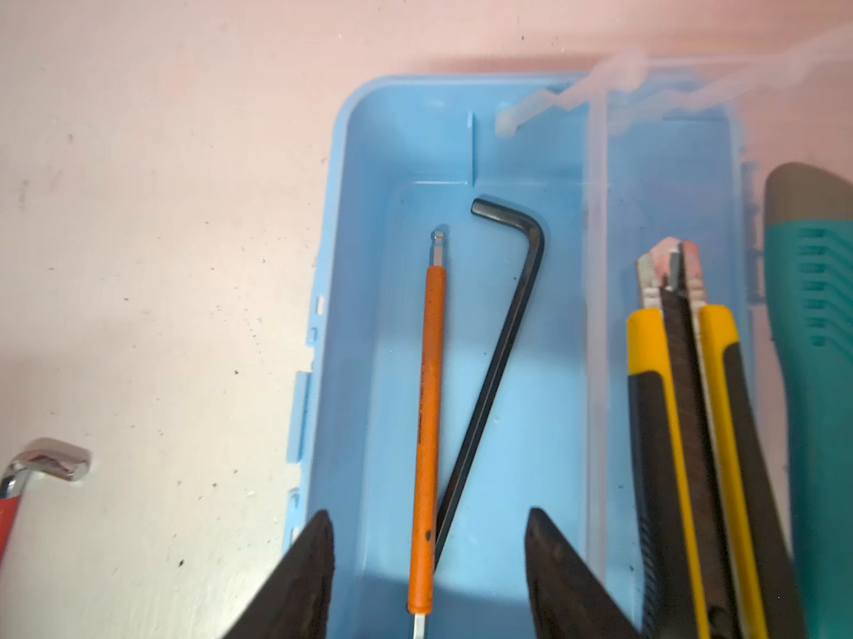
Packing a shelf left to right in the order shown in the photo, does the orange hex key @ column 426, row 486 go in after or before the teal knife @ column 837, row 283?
before
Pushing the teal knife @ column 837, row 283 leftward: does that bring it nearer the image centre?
yes
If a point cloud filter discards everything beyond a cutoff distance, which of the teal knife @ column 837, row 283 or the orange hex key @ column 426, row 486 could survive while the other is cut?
the teal knife
